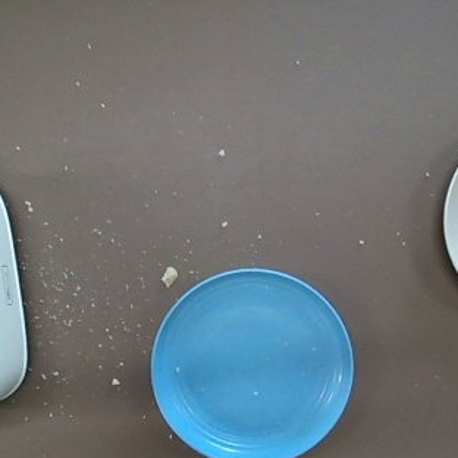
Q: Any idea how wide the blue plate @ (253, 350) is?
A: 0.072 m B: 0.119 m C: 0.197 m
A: C
